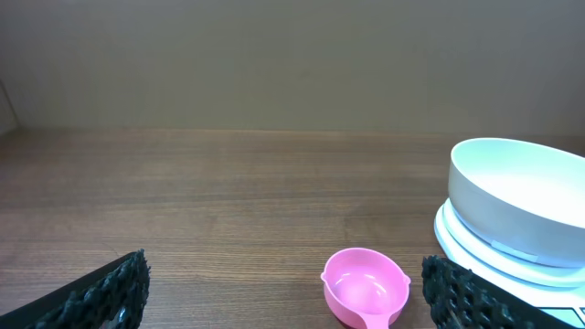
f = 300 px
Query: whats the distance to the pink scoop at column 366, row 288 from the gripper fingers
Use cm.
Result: 21.9
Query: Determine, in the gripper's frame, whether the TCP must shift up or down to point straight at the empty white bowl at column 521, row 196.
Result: down
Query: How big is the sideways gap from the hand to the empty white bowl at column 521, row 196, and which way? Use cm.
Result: 27.4 to the right
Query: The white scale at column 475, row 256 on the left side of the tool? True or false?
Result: false
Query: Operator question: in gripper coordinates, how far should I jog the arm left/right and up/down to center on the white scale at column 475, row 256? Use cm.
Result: 18.4 to the right, 14.0 down
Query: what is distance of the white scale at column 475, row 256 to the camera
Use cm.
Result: 29.5
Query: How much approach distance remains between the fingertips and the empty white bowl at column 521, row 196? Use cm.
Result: 23.0
